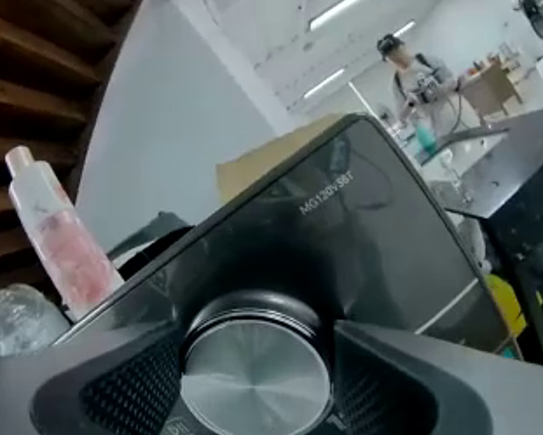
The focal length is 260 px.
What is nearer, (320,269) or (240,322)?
(240,322)

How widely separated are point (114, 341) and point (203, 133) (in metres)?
1.56

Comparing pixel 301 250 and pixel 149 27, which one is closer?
pixel 301 250

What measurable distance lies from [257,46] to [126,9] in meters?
2.18

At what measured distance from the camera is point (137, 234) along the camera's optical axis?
113.5cm

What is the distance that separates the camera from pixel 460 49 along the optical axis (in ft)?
15.43

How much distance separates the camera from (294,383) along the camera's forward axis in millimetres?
86

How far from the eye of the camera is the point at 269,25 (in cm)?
276.5

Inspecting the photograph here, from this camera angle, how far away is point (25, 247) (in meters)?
1.22

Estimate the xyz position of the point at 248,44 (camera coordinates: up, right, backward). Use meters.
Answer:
(2.186, -0.281, -2.909)

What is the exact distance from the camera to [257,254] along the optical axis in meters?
0.12

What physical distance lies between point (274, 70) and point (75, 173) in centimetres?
372.8

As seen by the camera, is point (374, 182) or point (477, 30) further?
point (477, 30)

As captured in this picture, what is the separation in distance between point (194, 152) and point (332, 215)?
1.53 m

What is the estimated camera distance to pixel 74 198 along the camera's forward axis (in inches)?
59.24

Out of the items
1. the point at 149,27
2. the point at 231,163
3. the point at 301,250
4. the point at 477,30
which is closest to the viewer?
the point at 301,250

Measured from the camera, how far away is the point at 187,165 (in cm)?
151.7

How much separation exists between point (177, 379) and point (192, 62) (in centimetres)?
173.8

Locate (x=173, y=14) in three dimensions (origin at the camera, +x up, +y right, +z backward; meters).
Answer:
(1.310, -0.637, -1.359)

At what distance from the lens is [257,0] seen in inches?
86.03

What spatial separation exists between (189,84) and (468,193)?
1.52 metres

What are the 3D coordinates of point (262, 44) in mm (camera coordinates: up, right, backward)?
(2330, -109, -3108)

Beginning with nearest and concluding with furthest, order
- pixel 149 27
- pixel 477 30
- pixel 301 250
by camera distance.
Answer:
1. pixel 301 250
2. pixel 149 27
3. pixel 477 30
